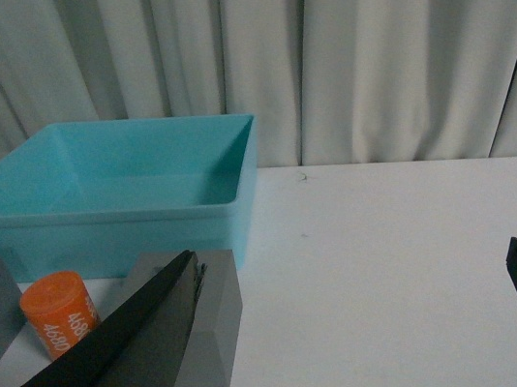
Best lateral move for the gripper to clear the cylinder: right.
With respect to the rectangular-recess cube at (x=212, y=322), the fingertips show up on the right side of the frame.
